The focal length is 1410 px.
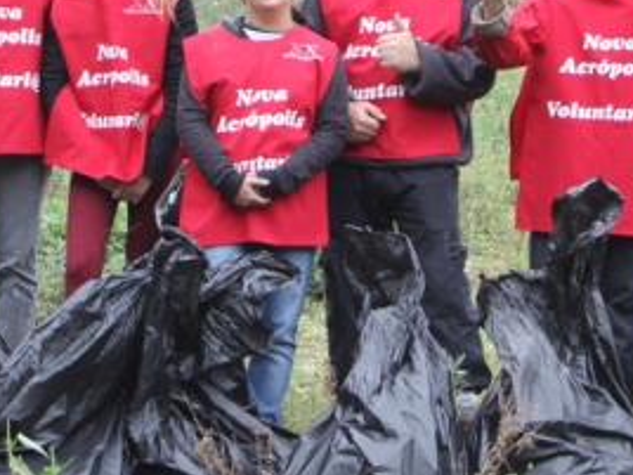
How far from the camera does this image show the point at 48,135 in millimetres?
4496

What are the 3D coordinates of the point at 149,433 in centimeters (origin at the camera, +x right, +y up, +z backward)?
(-41, -49, -362)

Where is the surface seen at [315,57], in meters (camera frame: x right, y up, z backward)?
(0.00, 0.54, -4.25)

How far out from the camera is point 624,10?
13.9 feet

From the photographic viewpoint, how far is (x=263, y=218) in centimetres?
419

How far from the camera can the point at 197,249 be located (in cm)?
363

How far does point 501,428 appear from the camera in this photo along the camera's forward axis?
3440mm

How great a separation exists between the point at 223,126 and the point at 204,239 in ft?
1.13

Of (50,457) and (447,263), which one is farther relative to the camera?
(447,263)

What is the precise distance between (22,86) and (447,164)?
1.36 meters

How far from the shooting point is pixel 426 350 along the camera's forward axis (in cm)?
352

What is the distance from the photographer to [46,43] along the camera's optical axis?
14.9 ft

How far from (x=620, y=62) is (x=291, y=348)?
1.32m

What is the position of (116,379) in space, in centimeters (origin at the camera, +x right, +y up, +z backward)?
(-50, -35, -362)

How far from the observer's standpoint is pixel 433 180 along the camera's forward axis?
437 cm

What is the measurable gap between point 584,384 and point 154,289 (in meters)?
1.12

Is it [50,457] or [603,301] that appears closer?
[50,457]

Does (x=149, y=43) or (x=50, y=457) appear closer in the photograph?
(x=50, y=457)

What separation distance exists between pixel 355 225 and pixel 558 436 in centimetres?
97

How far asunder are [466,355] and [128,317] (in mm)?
1327

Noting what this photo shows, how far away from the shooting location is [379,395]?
337 cm
